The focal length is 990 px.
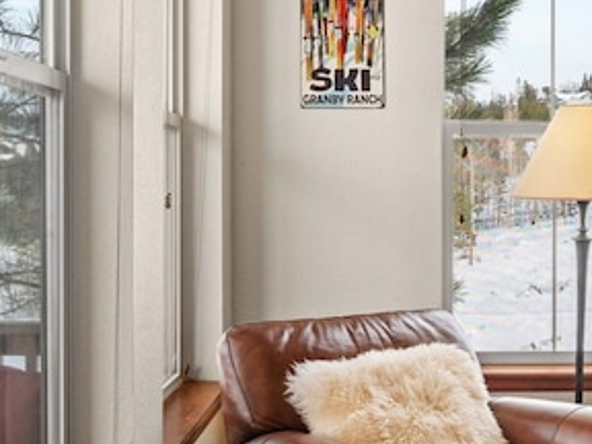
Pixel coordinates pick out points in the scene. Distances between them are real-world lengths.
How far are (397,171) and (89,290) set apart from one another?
1.76 m

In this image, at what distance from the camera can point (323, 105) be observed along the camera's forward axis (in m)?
3.75

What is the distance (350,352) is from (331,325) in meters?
0.10

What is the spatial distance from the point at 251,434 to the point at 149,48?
1030 millimetres

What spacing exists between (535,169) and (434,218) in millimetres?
724

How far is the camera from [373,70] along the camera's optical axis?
372 centimetres

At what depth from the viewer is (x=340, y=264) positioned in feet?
12.3

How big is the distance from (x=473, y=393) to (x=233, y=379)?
0.65 m

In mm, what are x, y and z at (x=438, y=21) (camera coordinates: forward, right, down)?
(3701, 539, -758)

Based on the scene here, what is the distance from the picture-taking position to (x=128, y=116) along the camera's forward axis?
2.19m

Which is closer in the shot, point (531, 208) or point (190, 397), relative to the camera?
point (190, 397)

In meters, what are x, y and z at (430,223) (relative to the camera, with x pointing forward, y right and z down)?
(3.73, 0.51, 0.00)

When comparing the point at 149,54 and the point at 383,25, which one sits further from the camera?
the point at 383,25

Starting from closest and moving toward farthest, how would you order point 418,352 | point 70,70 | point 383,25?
point 70,70 < point 418,352 < point 383,25

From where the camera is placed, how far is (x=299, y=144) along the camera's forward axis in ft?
12.3

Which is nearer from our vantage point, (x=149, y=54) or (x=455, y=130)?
(x=149, y=54)

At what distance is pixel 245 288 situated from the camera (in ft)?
12.4

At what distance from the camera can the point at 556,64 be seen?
380 centimetres

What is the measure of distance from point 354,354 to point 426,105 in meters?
1.28

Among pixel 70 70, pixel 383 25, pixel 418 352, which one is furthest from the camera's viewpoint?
pixel 383 25

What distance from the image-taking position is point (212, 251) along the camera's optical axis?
3.49 m

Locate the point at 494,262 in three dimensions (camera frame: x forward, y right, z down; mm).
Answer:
(3836, 776, 158)

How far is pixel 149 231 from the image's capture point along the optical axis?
233cm
